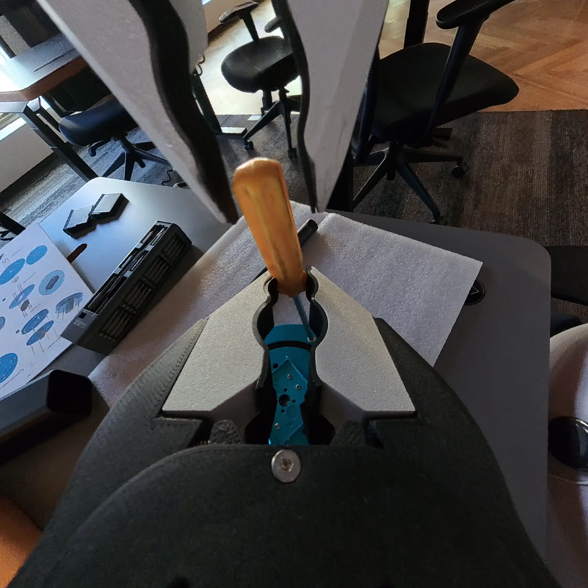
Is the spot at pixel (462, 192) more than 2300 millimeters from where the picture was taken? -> No.
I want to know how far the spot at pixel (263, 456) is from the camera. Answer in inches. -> The depth is 2.0 inches.
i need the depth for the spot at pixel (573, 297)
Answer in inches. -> That's 11.7 inches.
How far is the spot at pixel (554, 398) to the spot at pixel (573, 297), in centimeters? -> That's roughly 18.4 centimeters.
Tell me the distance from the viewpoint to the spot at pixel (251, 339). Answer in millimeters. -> It's about 86 millimeters away.
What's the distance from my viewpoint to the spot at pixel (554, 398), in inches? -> 7.7 inches.
